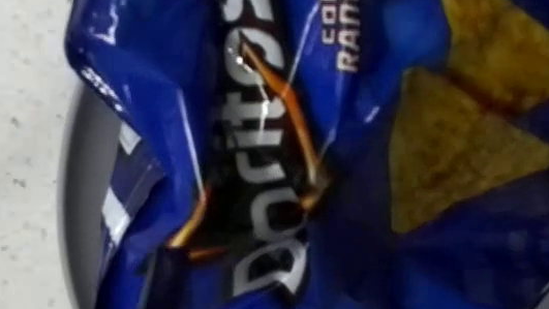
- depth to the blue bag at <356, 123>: 0.165 meters
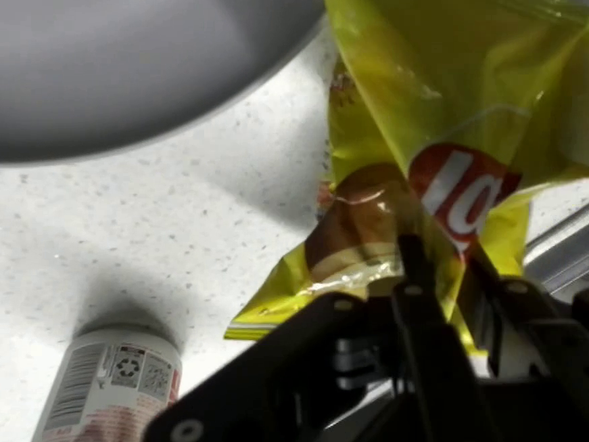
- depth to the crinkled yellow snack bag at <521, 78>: 0.127 meters
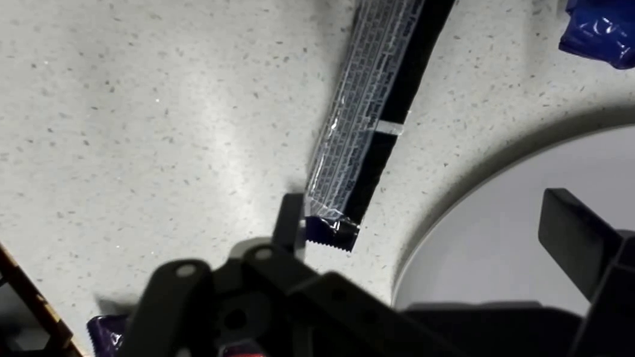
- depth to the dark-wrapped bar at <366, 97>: 0.199 meters
